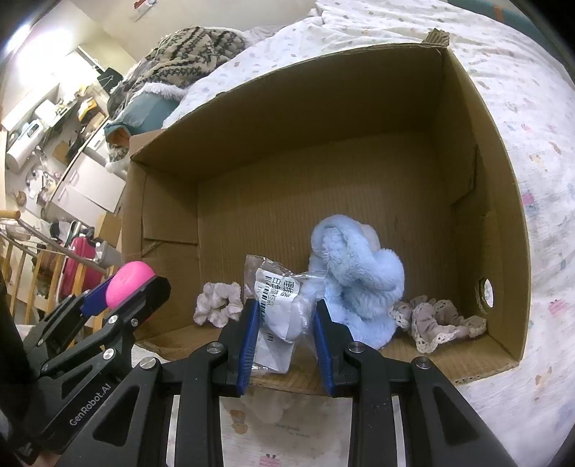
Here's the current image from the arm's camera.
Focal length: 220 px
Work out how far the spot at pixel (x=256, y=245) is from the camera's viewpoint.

Roughly 22.3 centimetres from the viewpoint.

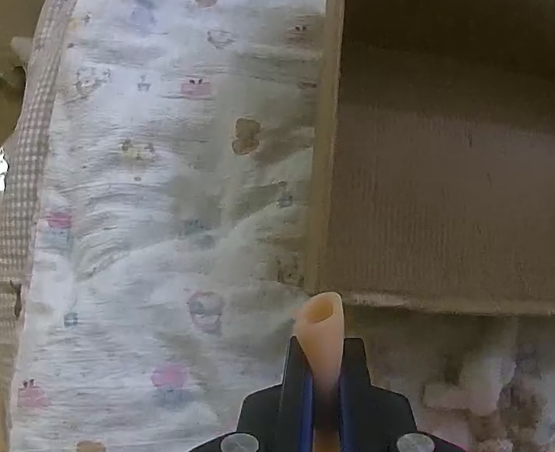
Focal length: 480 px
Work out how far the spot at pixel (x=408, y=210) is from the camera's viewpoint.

Roughly 31.6 centimetres from the viewpoint.

